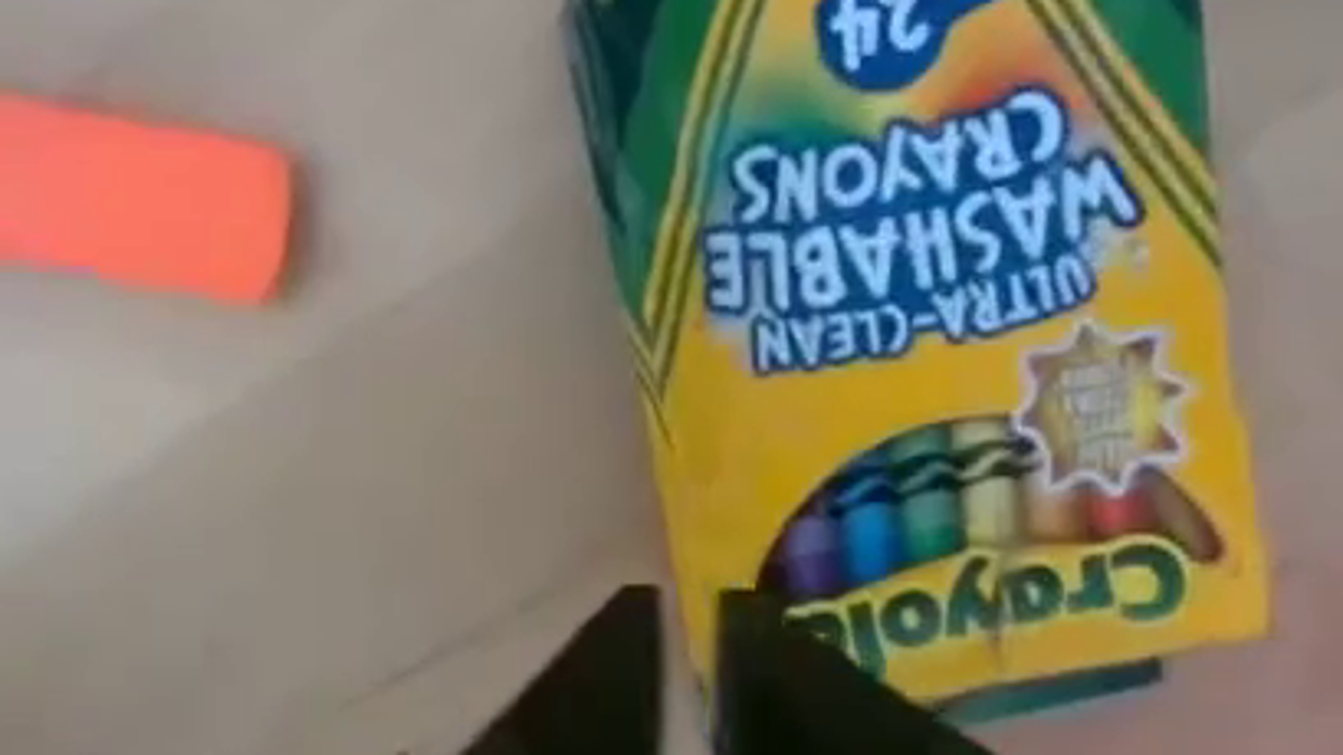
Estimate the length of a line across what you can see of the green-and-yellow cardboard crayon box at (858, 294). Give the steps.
Physical size ≈ 6.7 cm
Edge pixels: (629, 328), (1220, 242)
Apparent size = √((1220 − 629)² + (328 − 242)²) = 597 px
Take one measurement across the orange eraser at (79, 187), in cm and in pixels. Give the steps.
Physical size ≈ 2.0 cm
Edge pixels: (64, 266), (94, 114)
Apparent size = √((94 − 64)² + (266 − 114)²) = 155 px
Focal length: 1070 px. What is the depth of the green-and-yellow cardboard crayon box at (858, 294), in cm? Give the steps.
Distance = focal length × physical size ÷ apparent size = 1070 × 6.7 ÷ 597 = 12.0 cm
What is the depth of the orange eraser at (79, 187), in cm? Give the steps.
Distance = focal length × physical size ÷ apparent size = 1070 × 2.0 ÷ 155 = 13.8 cm
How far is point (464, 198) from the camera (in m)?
0.145
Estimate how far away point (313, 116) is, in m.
0.142
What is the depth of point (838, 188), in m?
0.116
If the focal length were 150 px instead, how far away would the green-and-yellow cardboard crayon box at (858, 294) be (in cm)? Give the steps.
Distance = focal length × physical size ÷ apparent size = 150 × 6.7 ÷ 597 = 1.7 cm
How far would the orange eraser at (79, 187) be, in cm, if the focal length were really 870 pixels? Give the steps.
Distance = focal length × physical size ÷ apparent size = 870 × 2.0 ÷ 155 = 11.2 cm
